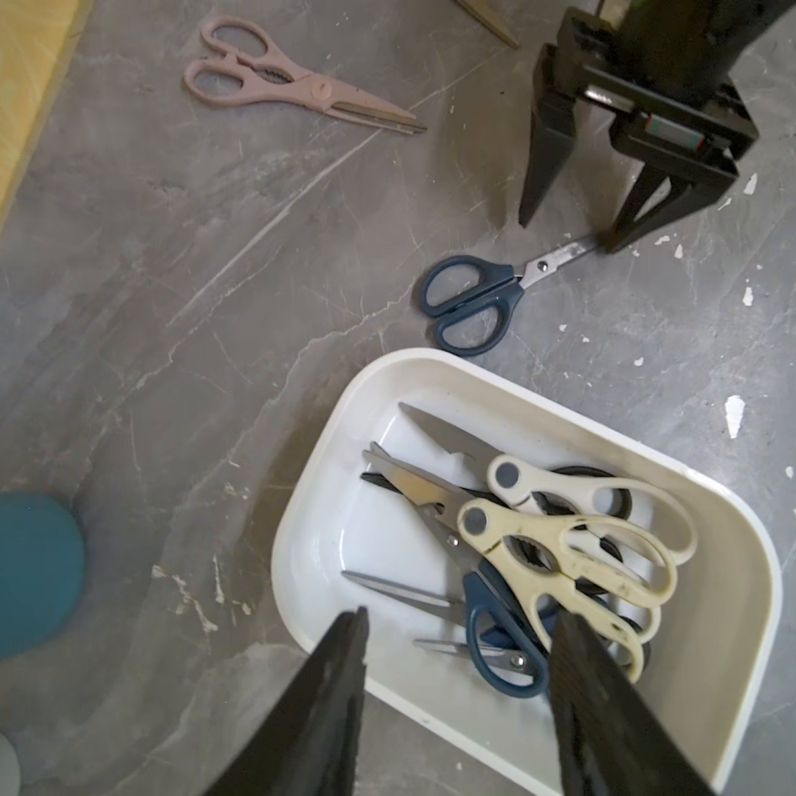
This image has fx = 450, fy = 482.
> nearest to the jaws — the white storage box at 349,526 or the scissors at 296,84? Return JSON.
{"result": "white storage box"}
